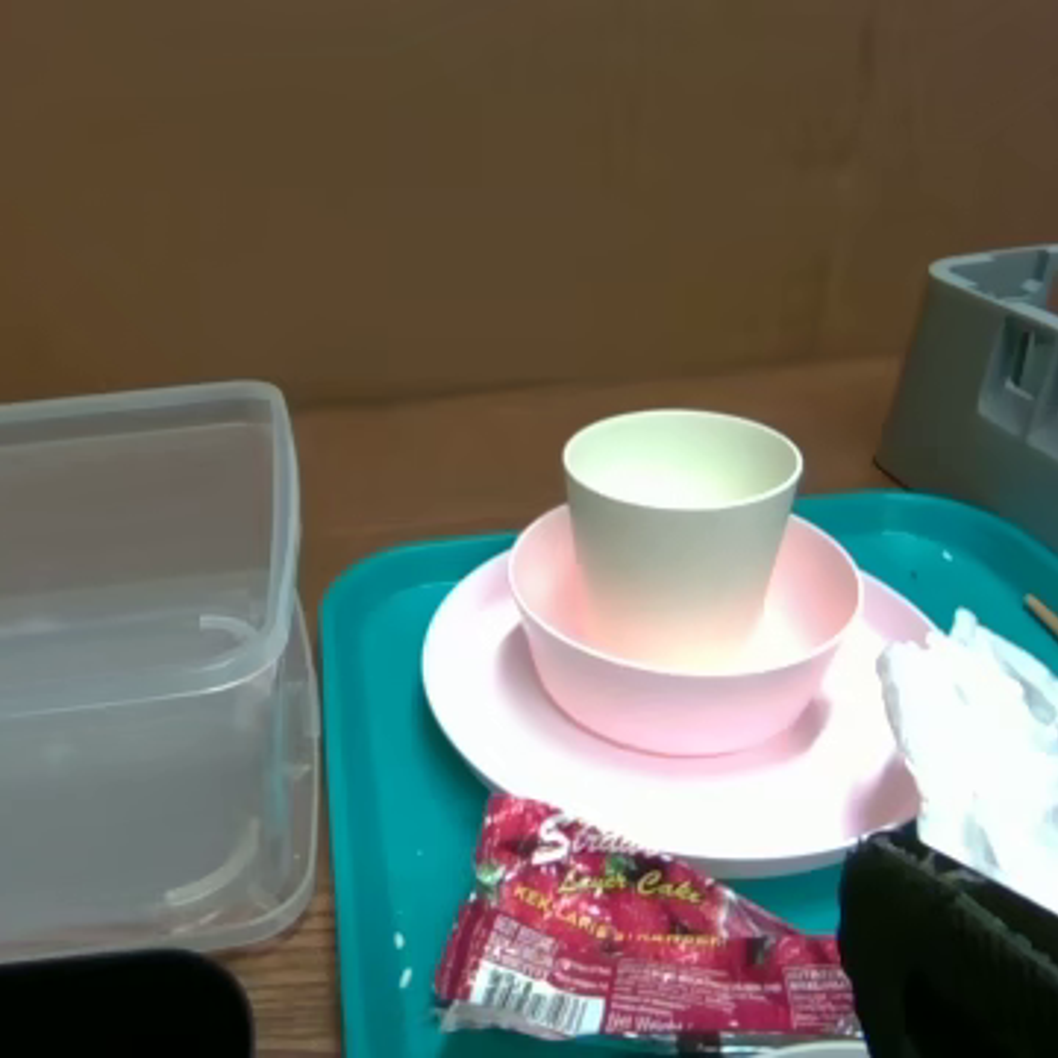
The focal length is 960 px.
[INFO] the cup observed depth: 29.2 centimetres.
[INFO] the cup width: 6.8 centimetres.
